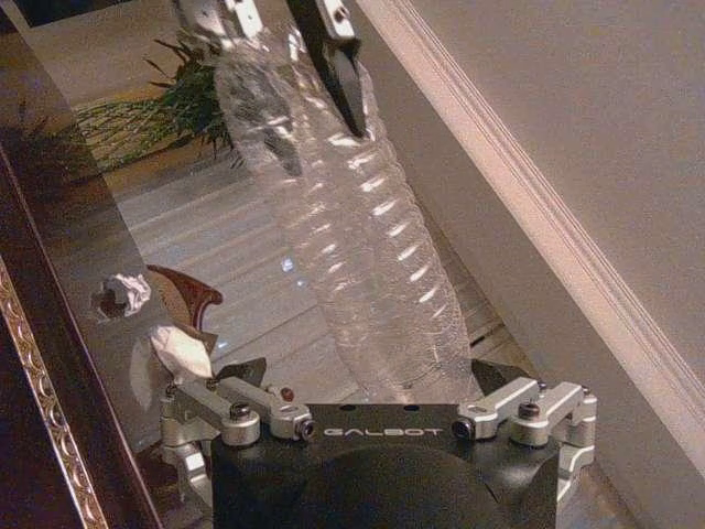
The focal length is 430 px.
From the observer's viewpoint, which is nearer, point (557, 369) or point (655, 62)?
point (655, 62)

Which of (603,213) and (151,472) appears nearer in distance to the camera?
(151,472)

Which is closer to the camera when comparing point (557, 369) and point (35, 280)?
point (35, 280)

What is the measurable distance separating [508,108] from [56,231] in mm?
2217

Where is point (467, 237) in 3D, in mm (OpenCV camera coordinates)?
(724, -181, 2610)

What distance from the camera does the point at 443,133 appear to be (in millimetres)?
2310

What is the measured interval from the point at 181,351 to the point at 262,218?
8.039 ft

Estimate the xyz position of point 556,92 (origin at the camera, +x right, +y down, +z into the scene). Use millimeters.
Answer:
(916, -770, 1876)

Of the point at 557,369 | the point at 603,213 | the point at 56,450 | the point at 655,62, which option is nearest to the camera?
the point at 56,450

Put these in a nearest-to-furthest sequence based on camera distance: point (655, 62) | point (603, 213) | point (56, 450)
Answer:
point (56, 450) → point (655, 62) → point (603, 213)

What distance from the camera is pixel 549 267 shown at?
6.754 ft

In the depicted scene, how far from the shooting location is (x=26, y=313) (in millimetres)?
308

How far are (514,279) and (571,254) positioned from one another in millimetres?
355

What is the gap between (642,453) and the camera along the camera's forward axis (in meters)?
2.09

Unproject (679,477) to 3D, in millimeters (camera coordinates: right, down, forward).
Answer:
(1506, 959, 1945)

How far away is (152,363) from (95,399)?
0.16 metres

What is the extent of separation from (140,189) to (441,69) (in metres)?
2.02

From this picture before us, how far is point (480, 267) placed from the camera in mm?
2628

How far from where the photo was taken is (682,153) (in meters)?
1.55

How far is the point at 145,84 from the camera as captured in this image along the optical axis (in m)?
2.95

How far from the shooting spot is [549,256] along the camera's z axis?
206.5 cm

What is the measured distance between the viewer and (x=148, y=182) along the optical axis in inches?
111.90

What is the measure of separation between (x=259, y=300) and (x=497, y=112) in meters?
1.74
